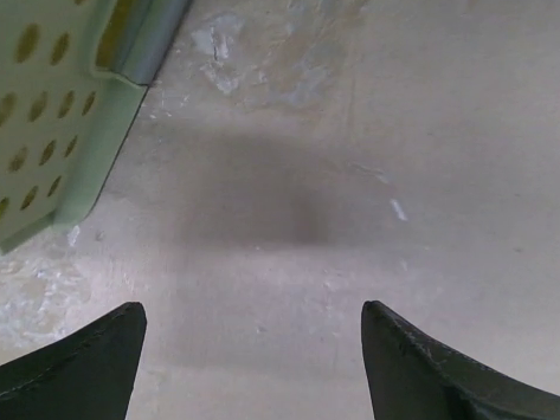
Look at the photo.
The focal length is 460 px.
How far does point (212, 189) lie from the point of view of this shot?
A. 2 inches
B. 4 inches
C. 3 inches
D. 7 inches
D
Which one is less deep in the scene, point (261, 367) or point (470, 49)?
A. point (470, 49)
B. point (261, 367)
A
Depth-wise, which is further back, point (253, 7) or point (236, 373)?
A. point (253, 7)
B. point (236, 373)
B
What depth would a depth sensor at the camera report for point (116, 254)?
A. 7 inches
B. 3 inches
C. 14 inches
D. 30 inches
A
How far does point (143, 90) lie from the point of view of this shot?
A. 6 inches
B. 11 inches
A
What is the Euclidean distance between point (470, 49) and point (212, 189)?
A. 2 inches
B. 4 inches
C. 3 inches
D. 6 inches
B
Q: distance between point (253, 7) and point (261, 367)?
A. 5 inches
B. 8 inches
A
